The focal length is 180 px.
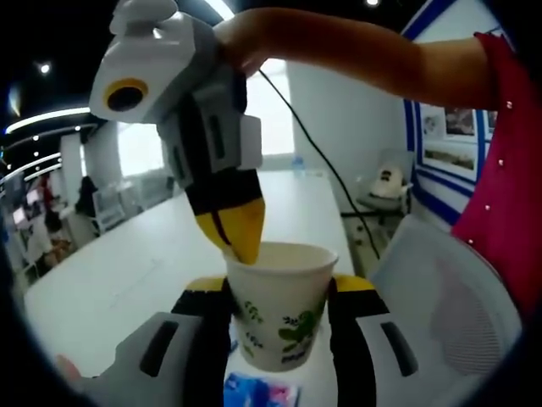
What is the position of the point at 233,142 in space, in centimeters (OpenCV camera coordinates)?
(-2.3, -2.8, 8.6)

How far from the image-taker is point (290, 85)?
80.41 inches

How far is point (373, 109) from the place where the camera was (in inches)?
75.05

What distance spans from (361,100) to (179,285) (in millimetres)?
2528

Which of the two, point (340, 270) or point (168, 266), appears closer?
point (340, 270)

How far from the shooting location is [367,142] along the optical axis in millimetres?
2064

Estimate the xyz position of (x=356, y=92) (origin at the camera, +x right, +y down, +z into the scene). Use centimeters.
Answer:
(101.4, -138.2, 189.0)

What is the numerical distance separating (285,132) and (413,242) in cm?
227.8

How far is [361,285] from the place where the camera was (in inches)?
3.33

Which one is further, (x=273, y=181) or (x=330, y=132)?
(x=330, y=132)

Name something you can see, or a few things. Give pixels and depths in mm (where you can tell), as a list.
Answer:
- white mesh chair (449, 297)
- white paper cup (281, 318): 75 mm

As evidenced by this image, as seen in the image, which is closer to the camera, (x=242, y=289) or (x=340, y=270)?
(x=242, y=289)

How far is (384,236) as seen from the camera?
5.665ft

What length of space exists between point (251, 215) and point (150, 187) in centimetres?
267.9

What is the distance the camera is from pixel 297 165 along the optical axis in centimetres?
164.0

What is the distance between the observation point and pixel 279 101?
7.112 feet

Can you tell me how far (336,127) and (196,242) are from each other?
2.126 metres

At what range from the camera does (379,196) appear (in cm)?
161.5
